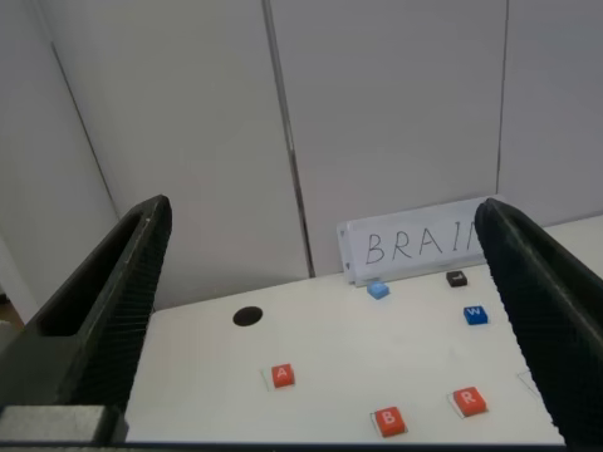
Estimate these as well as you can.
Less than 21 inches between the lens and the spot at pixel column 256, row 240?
no

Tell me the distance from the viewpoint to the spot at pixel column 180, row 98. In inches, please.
26.5 inches

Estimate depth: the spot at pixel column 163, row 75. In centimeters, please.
65.4 centimeters

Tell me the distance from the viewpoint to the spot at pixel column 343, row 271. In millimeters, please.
865 millimeters

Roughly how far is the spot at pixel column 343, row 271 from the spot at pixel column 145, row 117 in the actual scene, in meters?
0.490 meters

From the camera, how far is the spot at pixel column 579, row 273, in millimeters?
90 millimeters

